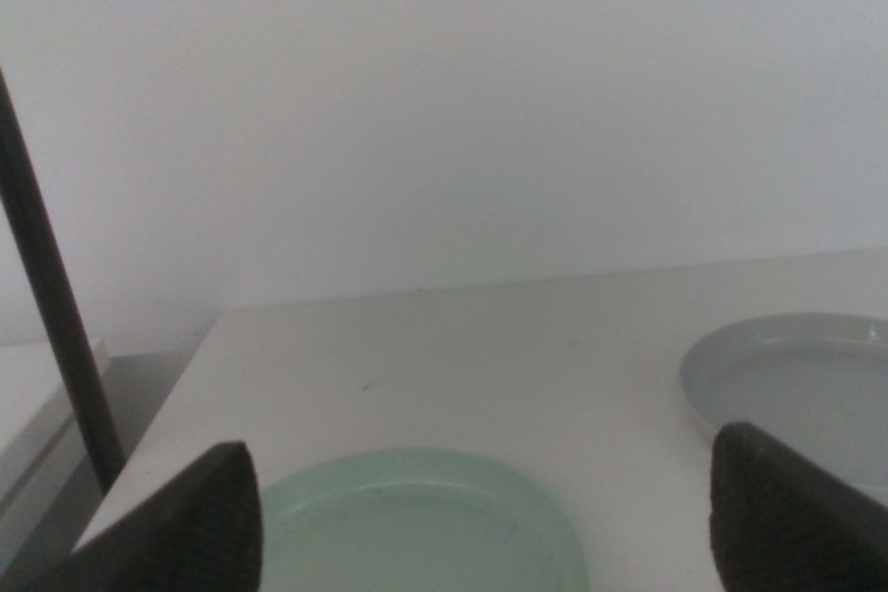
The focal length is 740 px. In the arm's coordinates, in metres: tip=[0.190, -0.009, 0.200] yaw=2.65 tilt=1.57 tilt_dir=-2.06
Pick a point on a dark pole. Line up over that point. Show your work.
Dark pole: pixel (32, 247)
Spot straight below the gripper: below the image
Error right in the image ≈ -0.236 m
Error up in the image ≈ 0.280 m
Image right, in the arm's axes = (cos(yaw), sin(yaw)) = (cos(2.65), sin(2.65)) = (-0.882, 0.472)
Image up, in the arm's axes = (-sin(yaw), cos(yaw)) = (-0.472, -0.882)
Move = error right × image right + error up × image up = -0.236 × (-0.882, 0.472) + 0.280 × (-0.472, -0.882) = (0.076, -0.358) m
New position = tip + move = (0.190, -0.009) + (0.076, -0.358) = (0.266, -0.367) m
Distance to move = √(0.076² + (-0.358)²) = 0.366 m
Lined up before the move (within 0.02 m)? 0.366 ≥ 0.02, so no
